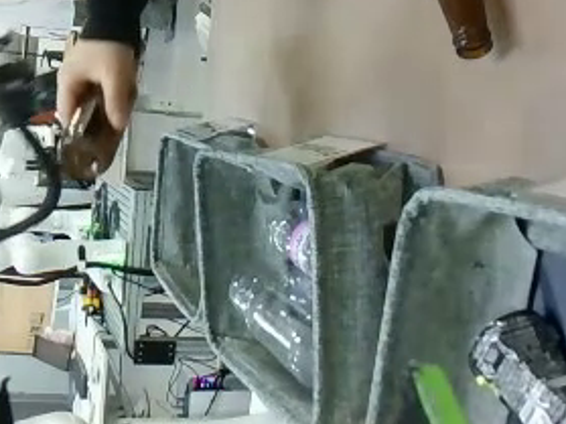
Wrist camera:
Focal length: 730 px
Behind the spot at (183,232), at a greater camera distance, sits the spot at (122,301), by 1.40 metres.
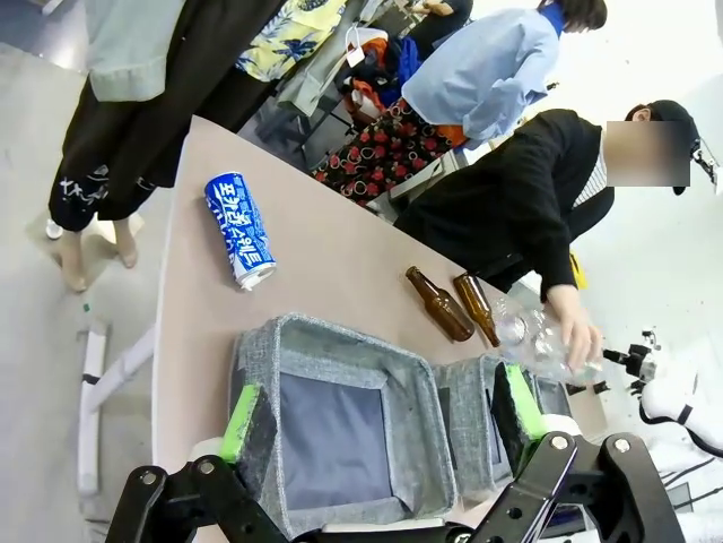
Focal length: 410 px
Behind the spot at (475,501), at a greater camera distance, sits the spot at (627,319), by 1.73 metres.
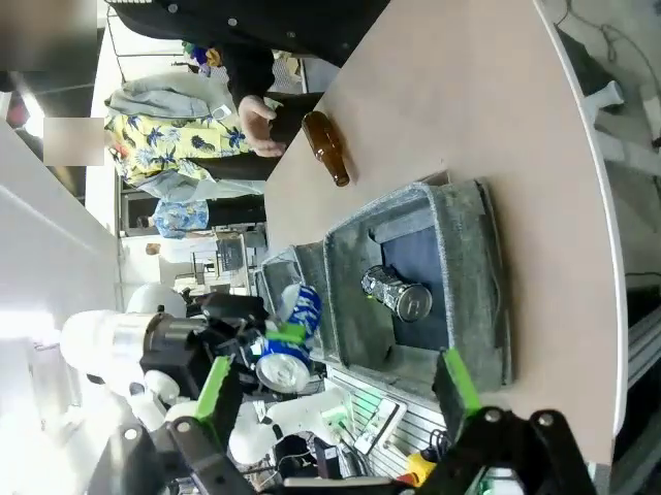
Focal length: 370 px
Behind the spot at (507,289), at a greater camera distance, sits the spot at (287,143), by 0.98 metres.
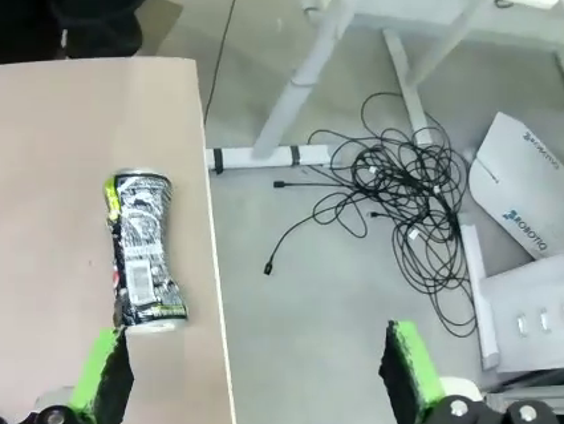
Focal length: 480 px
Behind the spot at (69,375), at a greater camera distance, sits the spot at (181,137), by 0.08 metres.
